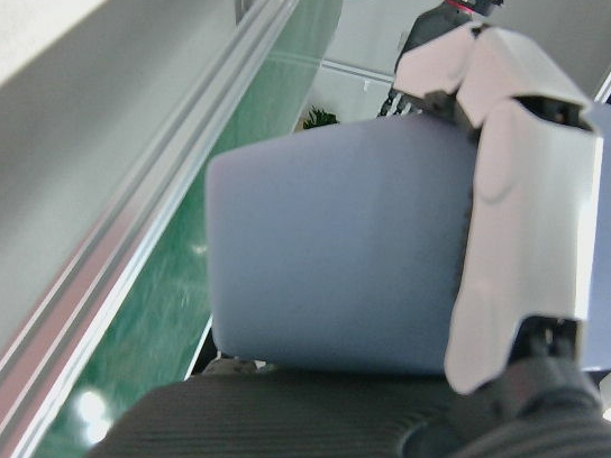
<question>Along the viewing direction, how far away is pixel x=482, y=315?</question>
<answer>Roughly 7.7 cm</answer>
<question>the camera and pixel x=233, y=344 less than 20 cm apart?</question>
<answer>Yep</answer>
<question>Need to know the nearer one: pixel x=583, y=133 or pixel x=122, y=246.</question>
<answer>Pixel x=583, y=133</answer>
